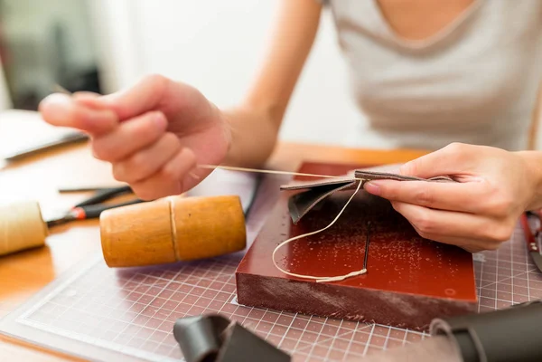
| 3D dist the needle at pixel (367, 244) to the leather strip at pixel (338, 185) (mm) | 42 |
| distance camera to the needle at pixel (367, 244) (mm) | 427 |
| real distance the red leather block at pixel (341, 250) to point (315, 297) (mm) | 40 |
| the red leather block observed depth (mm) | 423 |
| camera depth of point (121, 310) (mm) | 417 |
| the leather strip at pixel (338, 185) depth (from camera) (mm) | 424 |
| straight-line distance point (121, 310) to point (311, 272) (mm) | 121 |
